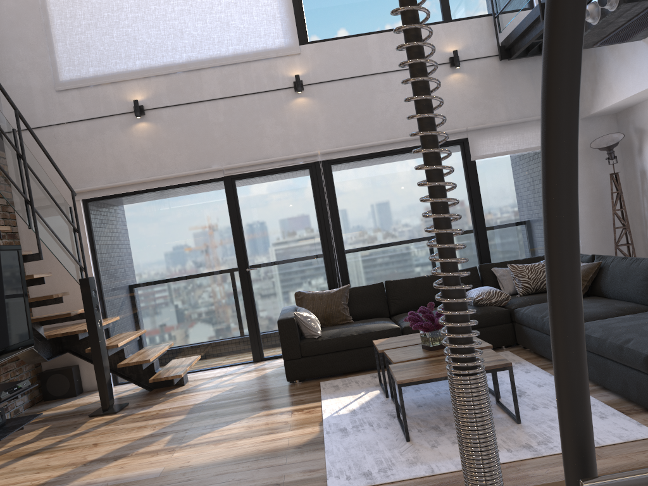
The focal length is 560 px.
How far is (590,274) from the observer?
471 cm

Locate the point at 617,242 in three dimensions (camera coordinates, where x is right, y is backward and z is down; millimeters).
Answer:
(3090, -5899, -94)

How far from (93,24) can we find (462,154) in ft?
13.7

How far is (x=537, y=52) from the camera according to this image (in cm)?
604

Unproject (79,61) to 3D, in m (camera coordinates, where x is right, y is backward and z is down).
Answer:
(-2.60, -5.96, -2.02)

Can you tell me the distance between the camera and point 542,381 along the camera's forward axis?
382 cm

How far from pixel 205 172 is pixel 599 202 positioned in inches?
169

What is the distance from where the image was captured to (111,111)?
19.6 ft

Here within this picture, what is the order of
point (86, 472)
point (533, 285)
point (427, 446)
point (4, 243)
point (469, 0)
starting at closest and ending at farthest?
1. point (427, 446)
2. point (86, 472)
3. point (533, 285)
4. point (4, 243)
5. point (469, 0)

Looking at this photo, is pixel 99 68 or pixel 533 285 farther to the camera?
pixel 99 68

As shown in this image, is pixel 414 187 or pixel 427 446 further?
pixel 414 187

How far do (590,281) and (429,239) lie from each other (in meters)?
1.85

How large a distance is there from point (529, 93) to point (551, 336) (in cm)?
651

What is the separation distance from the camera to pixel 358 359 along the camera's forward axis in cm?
487

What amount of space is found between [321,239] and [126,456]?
10.3 feet

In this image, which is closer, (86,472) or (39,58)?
(86,472)

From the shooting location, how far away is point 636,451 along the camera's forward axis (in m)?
2.60

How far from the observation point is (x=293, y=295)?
615cm

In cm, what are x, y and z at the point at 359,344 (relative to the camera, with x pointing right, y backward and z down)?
(31, -485, 80)

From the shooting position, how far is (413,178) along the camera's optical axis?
20.2 feet

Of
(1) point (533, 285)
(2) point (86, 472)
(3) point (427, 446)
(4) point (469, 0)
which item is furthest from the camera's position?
(4) point (469, 0)

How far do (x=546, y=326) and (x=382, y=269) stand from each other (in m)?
2.26

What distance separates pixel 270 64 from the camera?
237 inches
